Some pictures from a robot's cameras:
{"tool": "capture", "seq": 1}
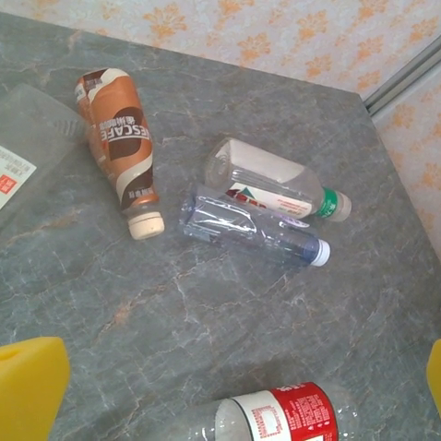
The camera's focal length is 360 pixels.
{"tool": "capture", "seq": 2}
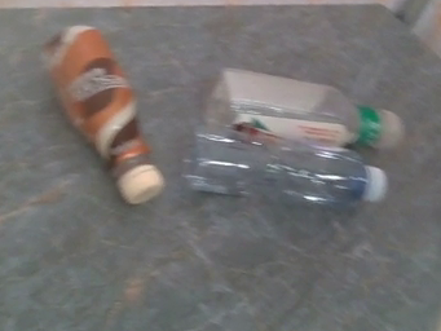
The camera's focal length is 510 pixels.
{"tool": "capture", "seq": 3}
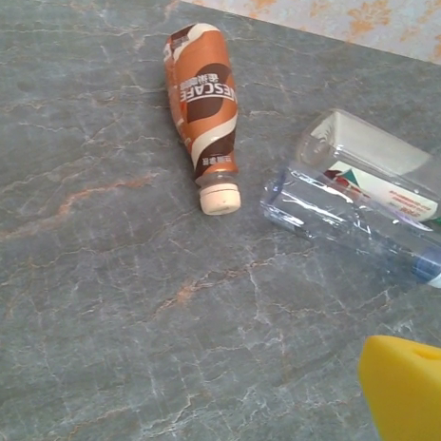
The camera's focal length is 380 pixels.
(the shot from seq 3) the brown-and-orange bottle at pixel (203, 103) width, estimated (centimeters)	5.3
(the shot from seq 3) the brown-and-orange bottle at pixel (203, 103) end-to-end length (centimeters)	16.6
